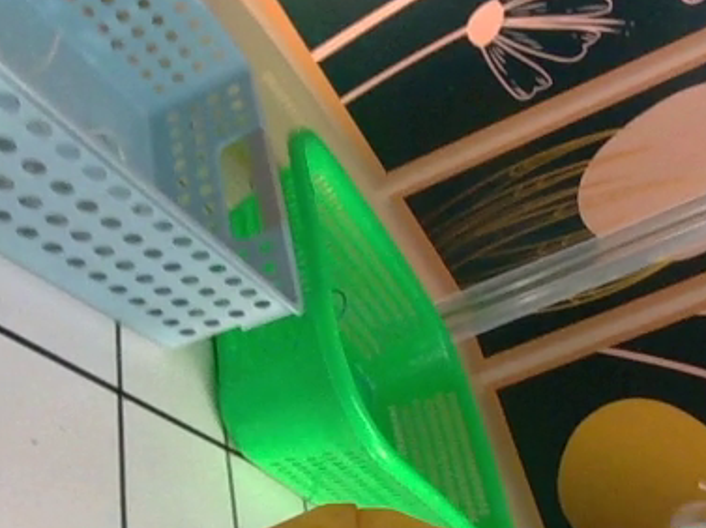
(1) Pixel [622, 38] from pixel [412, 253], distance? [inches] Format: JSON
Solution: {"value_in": 12.3}
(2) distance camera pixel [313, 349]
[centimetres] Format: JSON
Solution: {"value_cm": 41.1}
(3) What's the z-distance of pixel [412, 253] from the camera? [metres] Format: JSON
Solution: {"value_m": 0.839}
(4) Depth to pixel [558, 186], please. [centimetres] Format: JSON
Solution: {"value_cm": 79.5}
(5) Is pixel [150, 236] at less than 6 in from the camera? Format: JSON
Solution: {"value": false}
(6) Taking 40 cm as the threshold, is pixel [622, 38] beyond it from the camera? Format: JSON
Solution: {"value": true}
